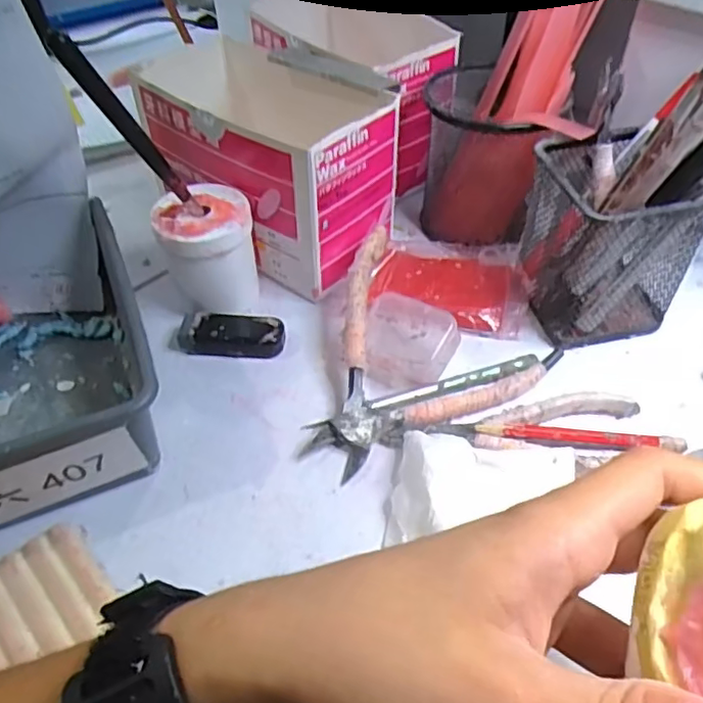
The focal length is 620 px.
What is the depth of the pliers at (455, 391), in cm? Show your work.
Edges: (382, 226), (341, 484)
Physical span across the line of sight ≈ 14.4 cm
Span in pixels = √((382 − 341)² + (484 − 226)²) = 261 px
Distance from the camera = focal length × physical span ÷ span in pixels = 620 × 14.4 ÷ 261 = 34.2 cm
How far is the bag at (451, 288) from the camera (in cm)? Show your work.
Edges: (372, 275), (528, 297)
Physical span across the line of sight ≈ 10.1 cm
Span in pixels = √((528 − 372)² + (297 − 275)²) = 158 px
Distance from the camera = focal length × physical span ÷ span in pixels = 620 × 10.1 ÷ 158 = 39.6 cm
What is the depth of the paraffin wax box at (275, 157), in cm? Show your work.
Edges: (135, 102), (399, 102)
Physical span across the line of sight ≈ 17.5 cm
Span in pixels = 399 − 135 = 264 px
Distance from the camera = focal length × physical span ÷ span in pixels = 620 × 17.5 ÷ 264 = 41.1 cm
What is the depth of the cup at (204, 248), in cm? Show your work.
Edges: (207, 183), (207, 311)
Physical span across the line of sight ≈ 7.7 cm
Span in pixels = 311 − 183 = 128 px
Distance from the camera = focal length × physical span ÷ span in pixels = 620 × 7.7 ÷ 128 = 37.3 cm
